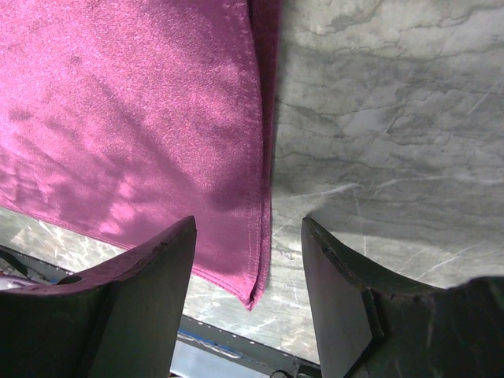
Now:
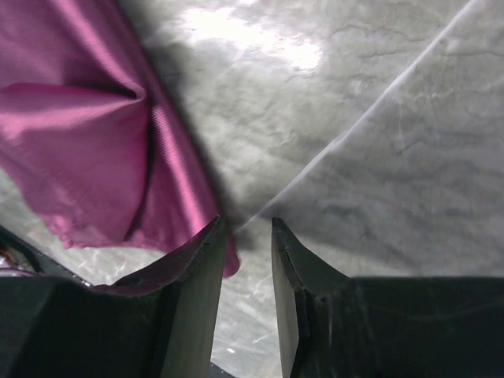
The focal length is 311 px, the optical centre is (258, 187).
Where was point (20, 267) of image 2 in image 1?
[6, 272]
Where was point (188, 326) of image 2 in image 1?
on the gripper
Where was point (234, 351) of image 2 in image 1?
[219, 304]
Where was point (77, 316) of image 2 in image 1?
on the gripper
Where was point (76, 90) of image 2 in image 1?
out of view
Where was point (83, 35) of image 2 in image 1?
out of view
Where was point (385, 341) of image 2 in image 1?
on the gripper
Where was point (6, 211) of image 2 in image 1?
out of view
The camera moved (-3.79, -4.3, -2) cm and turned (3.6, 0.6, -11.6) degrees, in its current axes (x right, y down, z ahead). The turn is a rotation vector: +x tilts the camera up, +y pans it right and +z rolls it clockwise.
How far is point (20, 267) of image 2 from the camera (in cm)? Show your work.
Same point in image 1: (6, 272)
Lens distortion: small
Without the rotation = (6, 272) rotated by (-3.6, -0.6, 11.6) degrees = (-17, 240)
Parallax in x = -17 − 20 = -37 px
Pixels from centre = -17 − 258 = -275 px
Depth = (focal length × move right − pixels from centre × move ahead) / parallax = (311 × (-3.79) − (-275) × (-2)) / (-37) = (-1178.69 − 550) / (-37) = -1728.69 / (-37) = 46.7 cm
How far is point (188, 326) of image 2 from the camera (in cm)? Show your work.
Same point in image 1: it moves with the camera, so can't triangulate
Depth by eye ≈ 7.5 cm
